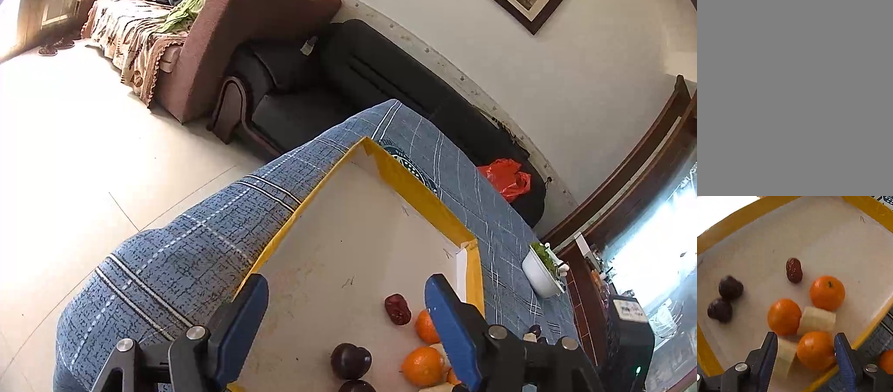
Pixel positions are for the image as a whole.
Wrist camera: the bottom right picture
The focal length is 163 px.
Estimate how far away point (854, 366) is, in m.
0.080
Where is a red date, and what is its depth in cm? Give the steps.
Pixel: (794, 270)
Opposite edges: (791, 257), (796, 283)
Size in the image = √((796 - 791)² + (283 - 257)²) = 26 px
True size ≈ 3.1 cm
Distance from the camera = focal length · true size / size in the image = 163 · 3.1 / 26 = 19.4 cm
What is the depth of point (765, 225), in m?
0.235
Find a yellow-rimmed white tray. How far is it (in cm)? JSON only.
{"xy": [886, 212], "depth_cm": 21.7}
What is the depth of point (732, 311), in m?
0.170
